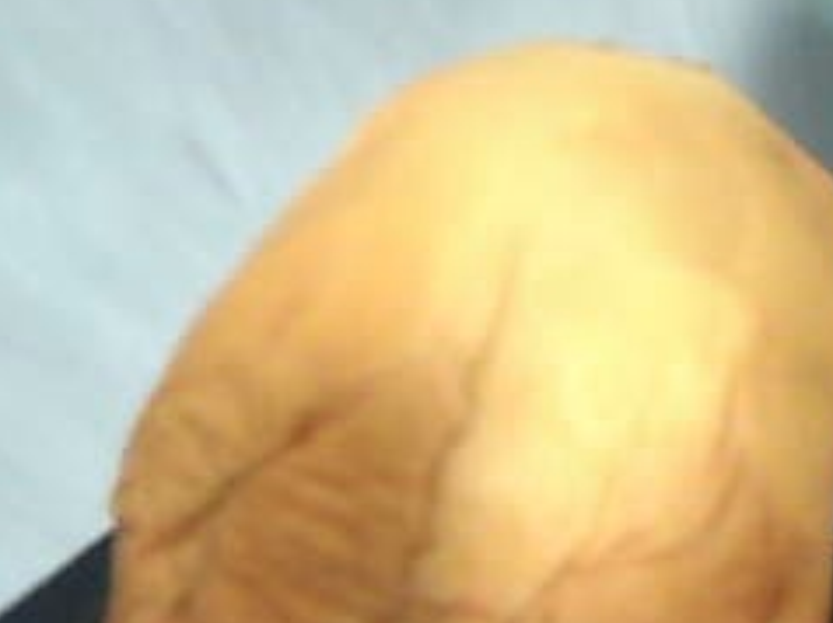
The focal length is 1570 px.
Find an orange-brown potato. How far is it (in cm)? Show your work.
Location: (474, 572)
Endpoints: (118, 514), (831, 595)
Size in the image = √((831 − 118)² + (595 − 514)²) = 718 px
Actual size ≈ 4.5 cm
Depth = focal length × actual size ÷ size in the image = 1570 × 4.5 ÷ 718 = 9.8 cm
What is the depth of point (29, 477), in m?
0.236
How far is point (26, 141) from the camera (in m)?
0.231
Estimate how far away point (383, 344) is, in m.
0.093
